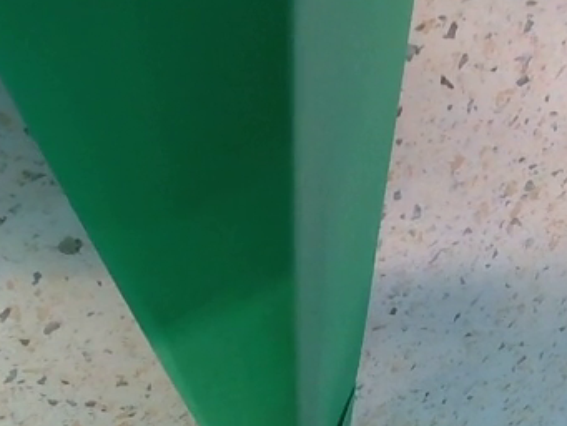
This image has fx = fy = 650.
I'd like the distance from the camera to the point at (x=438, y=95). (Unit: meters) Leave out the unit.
0.131
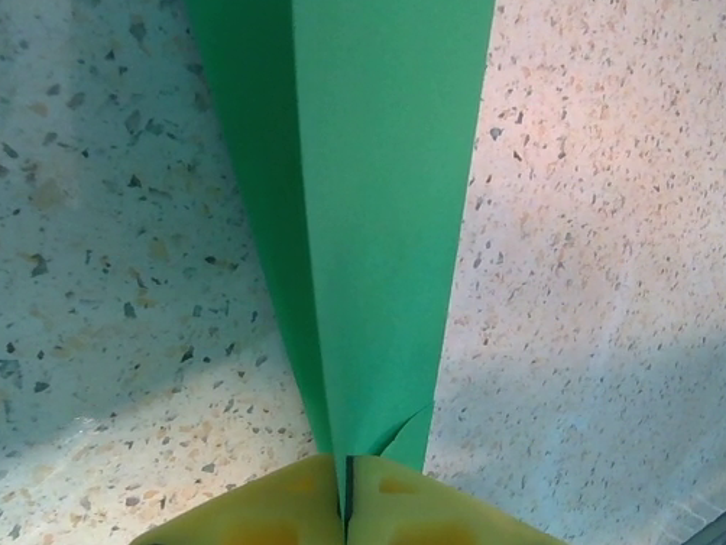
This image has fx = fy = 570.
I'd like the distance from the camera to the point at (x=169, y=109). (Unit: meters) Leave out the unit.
0.094
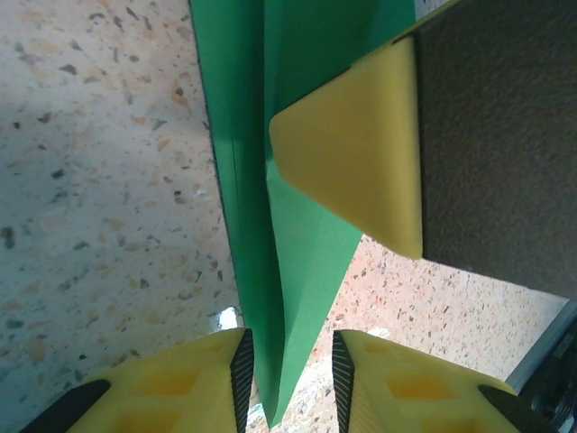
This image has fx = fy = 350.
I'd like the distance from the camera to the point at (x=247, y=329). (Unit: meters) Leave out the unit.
0.086
